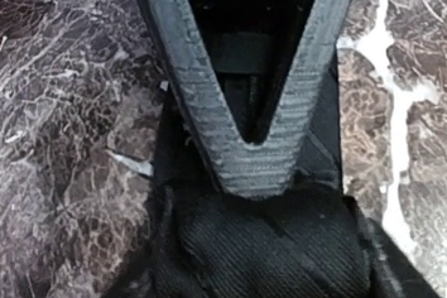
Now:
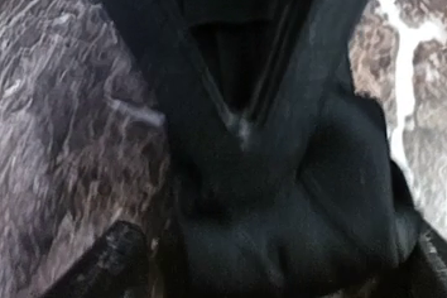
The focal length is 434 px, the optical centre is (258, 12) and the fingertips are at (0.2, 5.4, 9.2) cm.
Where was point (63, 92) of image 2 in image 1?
[65, 145]
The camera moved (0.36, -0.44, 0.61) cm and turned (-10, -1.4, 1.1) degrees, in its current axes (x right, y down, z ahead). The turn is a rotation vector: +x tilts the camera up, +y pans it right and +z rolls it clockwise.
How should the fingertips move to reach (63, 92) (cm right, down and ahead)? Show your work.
Same point in image 1: (65, 145)
Lens distortion: too large to triangulate
Depth by eye ≈ 12.5 cm
Right of the camera ≈ -6.1 cm
Down from the camera ≈ 2.5 cm
Offset = (right, down, depth) − fingertips = (-6.1, 2.5, 12.5) − (0.2, 5.4, 9.2) = (-6.3, -2.9, 3.3) cm
Between the fingers? no
